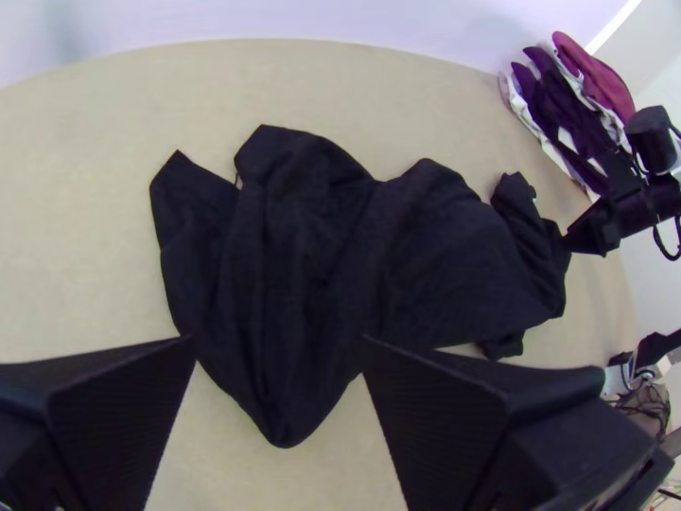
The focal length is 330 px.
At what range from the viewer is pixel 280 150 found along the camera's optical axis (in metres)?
0.294

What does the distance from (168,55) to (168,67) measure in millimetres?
29

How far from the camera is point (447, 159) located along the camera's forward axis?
420 millimetres

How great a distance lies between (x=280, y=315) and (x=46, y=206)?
253 mm

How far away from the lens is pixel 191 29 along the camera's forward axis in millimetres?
391

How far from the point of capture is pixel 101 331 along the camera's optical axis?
20.8 centimetres

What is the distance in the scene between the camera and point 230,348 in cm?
21.8

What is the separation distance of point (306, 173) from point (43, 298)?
10.66 inches

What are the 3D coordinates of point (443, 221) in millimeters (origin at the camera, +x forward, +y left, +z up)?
(322, -106, 34)

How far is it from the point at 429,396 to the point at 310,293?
17.5cm

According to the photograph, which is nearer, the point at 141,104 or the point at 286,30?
the point at 141,104

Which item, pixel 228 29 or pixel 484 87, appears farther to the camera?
pixel 484 87

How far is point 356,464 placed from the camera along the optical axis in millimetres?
249

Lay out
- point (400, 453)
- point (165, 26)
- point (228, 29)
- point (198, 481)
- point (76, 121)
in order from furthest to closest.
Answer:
1. point (228, 29)
2. point (165, 26)
3. point (76, 121)
4. point (198, 481)
5. point (400, 453)

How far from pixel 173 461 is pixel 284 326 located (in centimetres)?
14.6

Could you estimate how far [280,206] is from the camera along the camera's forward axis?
26.7 cm

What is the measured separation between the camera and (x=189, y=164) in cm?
28.1

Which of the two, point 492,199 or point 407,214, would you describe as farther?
point 492,199

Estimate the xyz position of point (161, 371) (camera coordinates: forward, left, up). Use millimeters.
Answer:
(75, 48, -32)

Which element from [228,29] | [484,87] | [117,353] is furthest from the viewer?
[484,87]

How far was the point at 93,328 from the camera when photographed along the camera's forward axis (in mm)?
206

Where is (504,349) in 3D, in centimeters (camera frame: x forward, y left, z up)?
(32.3, -18.9, -10.1)

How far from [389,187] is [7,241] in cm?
38.9
